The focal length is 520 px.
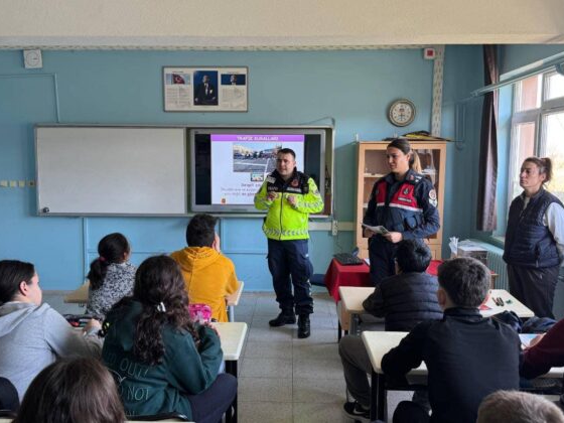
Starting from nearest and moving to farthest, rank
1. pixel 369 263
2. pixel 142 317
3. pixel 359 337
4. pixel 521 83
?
1. pixel 142 317
2. pixel 359 337
3. pixel 369 263
4. pixel 521 83

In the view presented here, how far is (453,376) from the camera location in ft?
5.66

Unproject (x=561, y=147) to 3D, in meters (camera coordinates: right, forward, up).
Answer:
(2.37, 4.44, 0.54)

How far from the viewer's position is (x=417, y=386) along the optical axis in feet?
7.23

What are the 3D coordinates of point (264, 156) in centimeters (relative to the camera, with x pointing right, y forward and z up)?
(-19, 556, 59)

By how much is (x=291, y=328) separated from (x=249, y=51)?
9.61 feet

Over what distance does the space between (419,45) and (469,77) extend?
641mm

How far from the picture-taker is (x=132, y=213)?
5661 mm

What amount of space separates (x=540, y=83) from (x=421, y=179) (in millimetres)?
1994

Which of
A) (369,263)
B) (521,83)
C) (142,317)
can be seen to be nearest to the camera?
(142,317)

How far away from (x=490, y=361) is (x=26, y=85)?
5533 mm

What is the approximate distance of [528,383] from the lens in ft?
7.48

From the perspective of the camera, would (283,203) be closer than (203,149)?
Yes

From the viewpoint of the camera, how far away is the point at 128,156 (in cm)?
558

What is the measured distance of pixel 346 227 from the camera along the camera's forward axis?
570 cm

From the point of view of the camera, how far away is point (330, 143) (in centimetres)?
558

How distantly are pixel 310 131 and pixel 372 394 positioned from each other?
3.65 meters

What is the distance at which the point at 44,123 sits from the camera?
5.58 metres

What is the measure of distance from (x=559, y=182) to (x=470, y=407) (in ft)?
11.3

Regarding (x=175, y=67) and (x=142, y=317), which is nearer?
(x=142, y=317)

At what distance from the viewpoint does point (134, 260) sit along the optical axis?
18.8ft

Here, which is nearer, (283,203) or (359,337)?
(359,337)

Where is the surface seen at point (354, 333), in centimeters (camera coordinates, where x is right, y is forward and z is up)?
(44, 320, -76)
